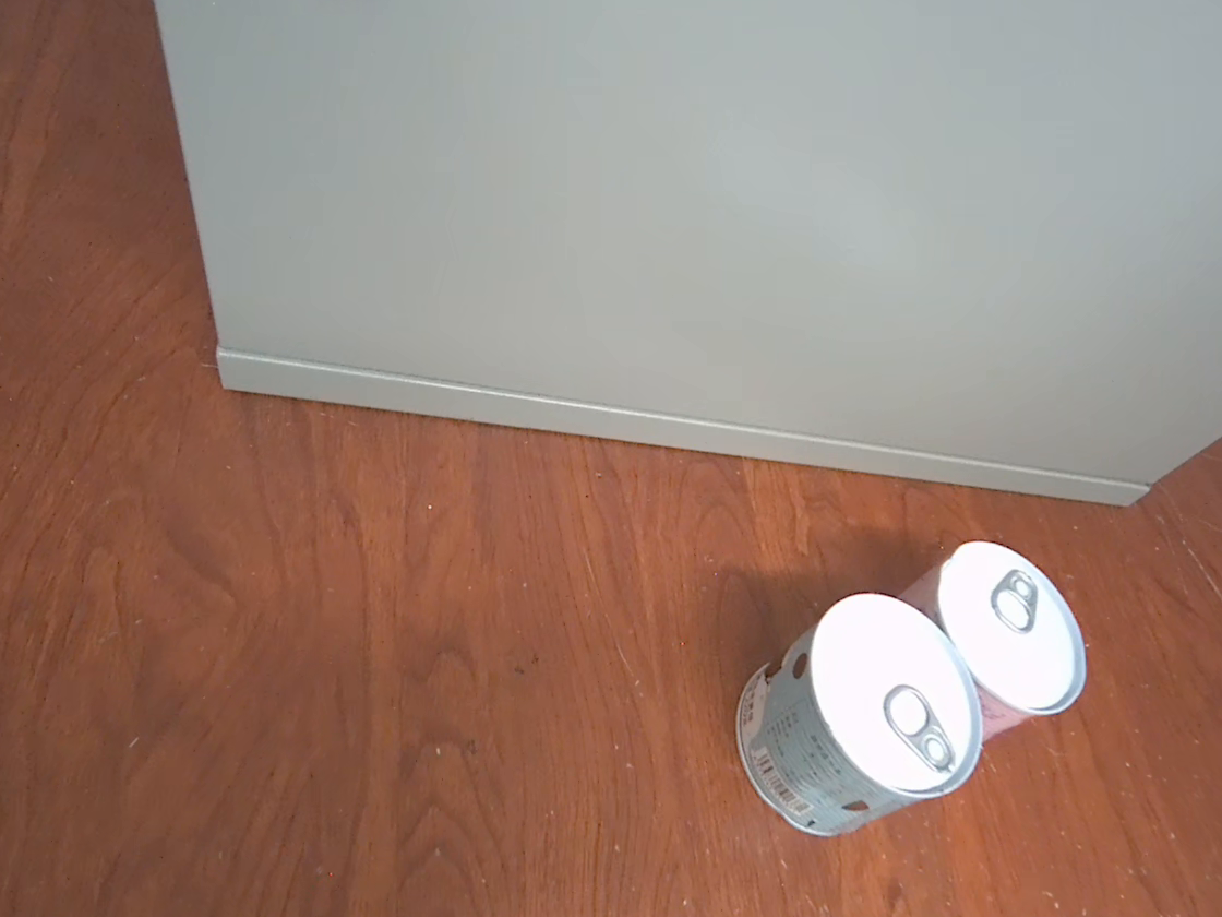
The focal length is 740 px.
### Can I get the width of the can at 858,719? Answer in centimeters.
9.6

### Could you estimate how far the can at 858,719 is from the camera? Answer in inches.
10.4

